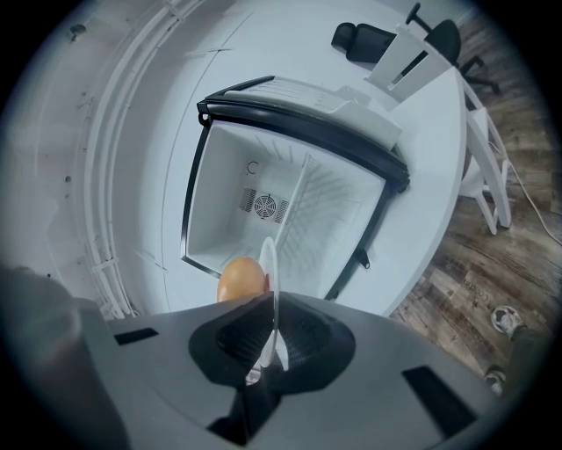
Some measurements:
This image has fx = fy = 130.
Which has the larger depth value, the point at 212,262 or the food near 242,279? point at 212,262
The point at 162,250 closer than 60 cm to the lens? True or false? false
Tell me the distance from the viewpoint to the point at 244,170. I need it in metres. 0.467
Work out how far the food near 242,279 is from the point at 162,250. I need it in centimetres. 166.3
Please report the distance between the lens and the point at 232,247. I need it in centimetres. 47.7
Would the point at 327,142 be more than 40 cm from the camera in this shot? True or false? false
